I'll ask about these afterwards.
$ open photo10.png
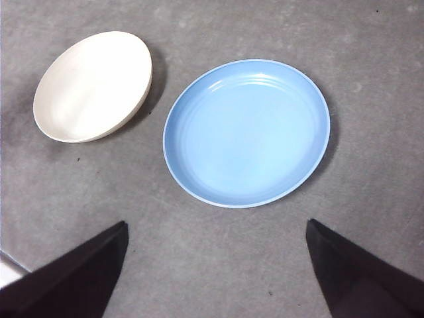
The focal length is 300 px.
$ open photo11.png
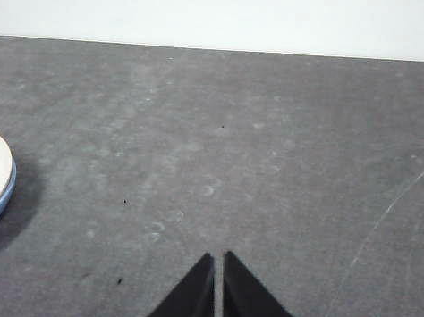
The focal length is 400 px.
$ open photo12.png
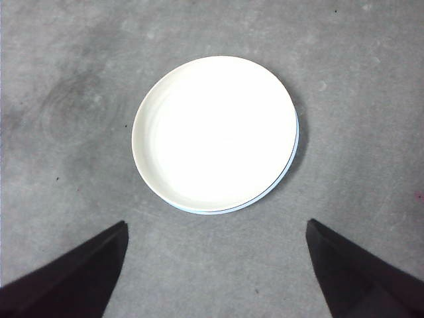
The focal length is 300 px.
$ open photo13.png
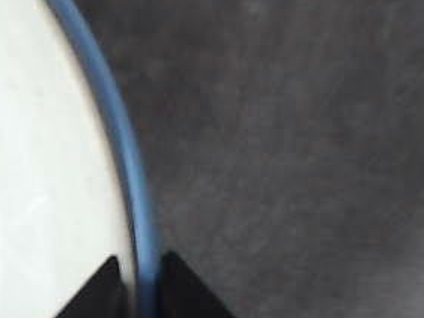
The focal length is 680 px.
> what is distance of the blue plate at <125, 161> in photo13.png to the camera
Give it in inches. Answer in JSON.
{"answer_in": 4}
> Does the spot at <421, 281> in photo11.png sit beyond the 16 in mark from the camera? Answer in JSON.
{"answer": false}
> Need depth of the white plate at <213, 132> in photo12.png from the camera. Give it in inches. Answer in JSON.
{"answer_in": 15}
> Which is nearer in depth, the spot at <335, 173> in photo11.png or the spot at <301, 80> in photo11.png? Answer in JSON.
{"answer": "spot at <335, 173> in photo11.png"}
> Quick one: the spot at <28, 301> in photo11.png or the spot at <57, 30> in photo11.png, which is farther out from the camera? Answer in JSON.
{"answer": "spot at <57, 30> in photo11.png"}
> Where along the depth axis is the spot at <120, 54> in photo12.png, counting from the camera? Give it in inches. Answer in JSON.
{"answer_in": 19}
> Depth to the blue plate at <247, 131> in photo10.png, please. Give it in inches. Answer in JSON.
{"answer_in": 15}
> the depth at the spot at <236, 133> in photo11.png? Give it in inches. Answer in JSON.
{"answer_in": 18}
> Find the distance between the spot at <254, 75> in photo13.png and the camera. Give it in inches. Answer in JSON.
{"answer_in": 10}
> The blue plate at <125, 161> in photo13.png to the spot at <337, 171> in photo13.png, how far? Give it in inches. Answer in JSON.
{"answer_in": 5}
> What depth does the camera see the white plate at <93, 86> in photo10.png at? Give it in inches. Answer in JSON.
{"answer_in": 19}
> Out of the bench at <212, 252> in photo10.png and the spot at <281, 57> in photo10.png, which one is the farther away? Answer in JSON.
{"answer": "spot at <281, 57> in photo10.png"}
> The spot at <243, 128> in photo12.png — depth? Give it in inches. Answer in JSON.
{"answer_in": 15}
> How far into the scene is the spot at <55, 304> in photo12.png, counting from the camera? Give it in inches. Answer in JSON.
{"answer_in": 3}
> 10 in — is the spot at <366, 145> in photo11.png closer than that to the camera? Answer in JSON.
{"answer": false}
